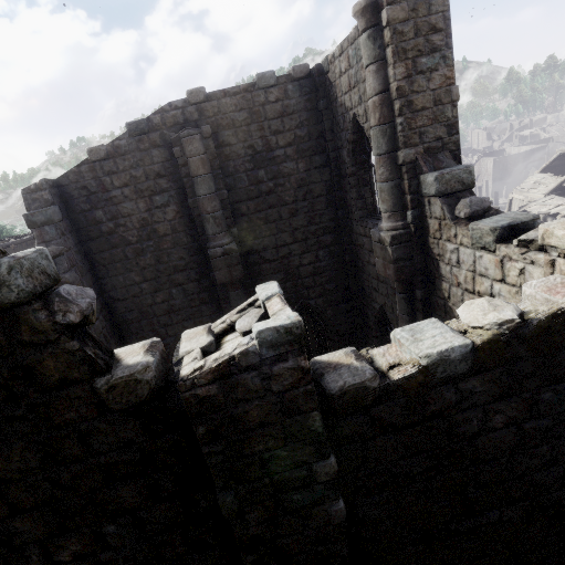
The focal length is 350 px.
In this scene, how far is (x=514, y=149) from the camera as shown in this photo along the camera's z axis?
72.9 m

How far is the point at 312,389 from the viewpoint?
3649 mm

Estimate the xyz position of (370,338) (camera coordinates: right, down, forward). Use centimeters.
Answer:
(340, 220, 1402)

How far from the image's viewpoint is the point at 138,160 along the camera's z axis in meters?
11.4

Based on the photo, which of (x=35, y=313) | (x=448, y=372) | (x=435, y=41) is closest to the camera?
(x=35, y=313)

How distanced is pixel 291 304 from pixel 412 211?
6687 millimetres

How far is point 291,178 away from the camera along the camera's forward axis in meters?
12.6

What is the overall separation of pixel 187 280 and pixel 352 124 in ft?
24.7

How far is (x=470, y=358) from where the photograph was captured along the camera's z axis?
14.2ft

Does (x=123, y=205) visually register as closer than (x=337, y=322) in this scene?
Yes

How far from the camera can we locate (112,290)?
40.8 ft

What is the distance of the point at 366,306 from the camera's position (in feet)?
44.5

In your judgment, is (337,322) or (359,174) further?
(337,322)

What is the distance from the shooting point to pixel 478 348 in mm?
4303

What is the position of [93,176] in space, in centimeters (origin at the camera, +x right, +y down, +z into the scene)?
(-622, -349, 1124)

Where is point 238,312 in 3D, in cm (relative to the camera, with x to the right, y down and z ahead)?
(-56, 38, 441)

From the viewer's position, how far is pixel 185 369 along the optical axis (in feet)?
11.7

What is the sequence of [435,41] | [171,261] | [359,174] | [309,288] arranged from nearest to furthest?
[435,41]
[359,174]
[171,261]
[309,288]

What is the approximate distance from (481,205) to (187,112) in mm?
8994

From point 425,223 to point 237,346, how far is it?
6.46 metres

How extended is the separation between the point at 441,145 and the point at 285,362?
6848 millimetres

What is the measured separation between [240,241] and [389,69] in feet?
23.4

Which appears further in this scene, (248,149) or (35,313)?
(248,149)
